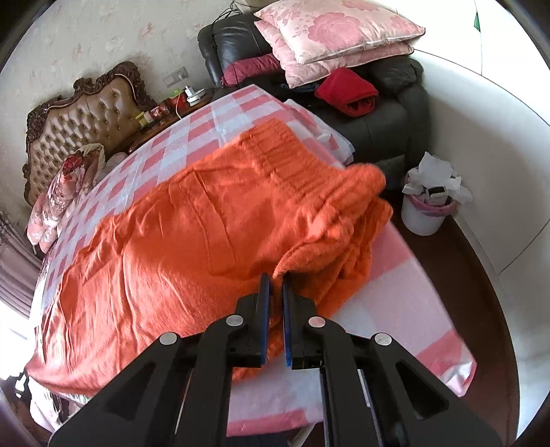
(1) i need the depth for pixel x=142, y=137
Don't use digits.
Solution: One thousand two millimetres.
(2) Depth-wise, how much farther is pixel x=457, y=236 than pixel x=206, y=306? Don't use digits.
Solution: Five hundred fifty-seven millimetres.
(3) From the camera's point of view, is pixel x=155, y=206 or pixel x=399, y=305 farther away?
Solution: Pixel x=155, y=206.
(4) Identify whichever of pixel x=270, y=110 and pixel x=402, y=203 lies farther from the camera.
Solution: Pixel x=402, y=203.
